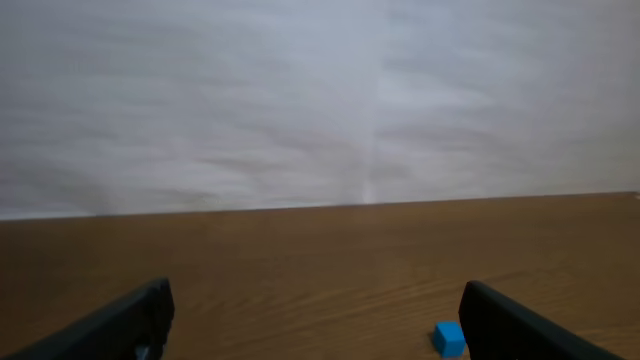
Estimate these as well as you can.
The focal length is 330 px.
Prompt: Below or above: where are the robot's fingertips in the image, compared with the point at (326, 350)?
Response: Above.

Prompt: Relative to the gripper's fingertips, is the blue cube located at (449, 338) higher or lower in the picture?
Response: Lower.

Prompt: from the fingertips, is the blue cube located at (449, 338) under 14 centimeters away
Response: No.

